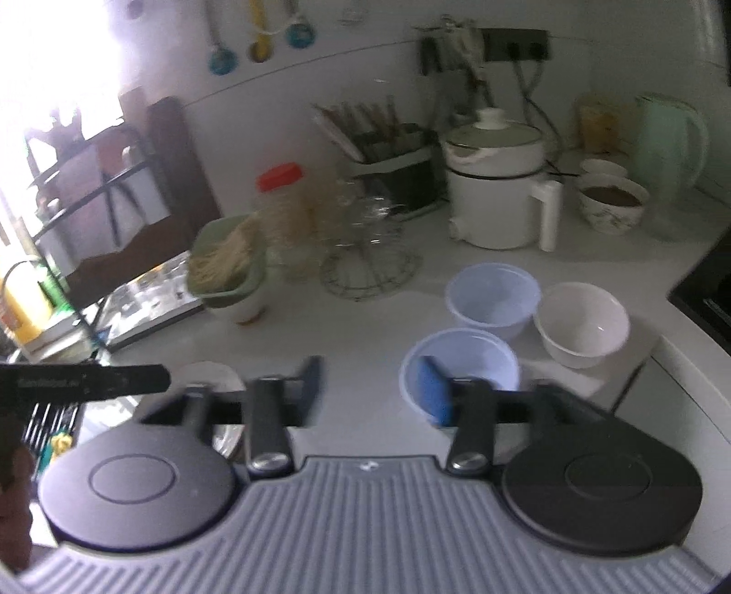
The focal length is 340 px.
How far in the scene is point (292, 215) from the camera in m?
0.56

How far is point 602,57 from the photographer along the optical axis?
645mm

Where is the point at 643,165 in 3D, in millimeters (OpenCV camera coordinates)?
(557, -238, 488)

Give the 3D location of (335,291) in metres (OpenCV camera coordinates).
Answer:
(-0.058, 0.015, 0.536)

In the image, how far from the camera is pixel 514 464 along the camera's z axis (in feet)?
0.17

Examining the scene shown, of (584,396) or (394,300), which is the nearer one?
(584,396)

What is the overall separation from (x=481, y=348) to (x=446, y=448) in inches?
4.52

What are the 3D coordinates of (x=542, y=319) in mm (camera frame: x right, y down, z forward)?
(199, 43, 353)

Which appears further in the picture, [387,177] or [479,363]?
[387,177]

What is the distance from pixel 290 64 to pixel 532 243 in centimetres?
55.6

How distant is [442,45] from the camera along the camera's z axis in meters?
0.54

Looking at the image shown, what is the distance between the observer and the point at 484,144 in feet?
1.41

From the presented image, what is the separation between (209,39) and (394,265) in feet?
1.80

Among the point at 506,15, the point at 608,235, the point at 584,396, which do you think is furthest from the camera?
the point at 506,15

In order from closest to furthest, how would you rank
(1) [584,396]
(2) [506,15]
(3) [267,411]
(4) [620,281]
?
(3) [267,411] → (1) [584,396] → (4) [620,281] → (2) [506,15]

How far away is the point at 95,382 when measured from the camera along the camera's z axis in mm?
127

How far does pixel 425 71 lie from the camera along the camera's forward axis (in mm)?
571

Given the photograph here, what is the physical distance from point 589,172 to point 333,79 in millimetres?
558

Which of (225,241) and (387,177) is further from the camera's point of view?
(387,177)

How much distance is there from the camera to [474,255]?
1.755 feet

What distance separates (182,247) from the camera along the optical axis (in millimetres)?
554

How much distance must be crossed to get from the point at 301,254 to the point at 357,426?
321 mm
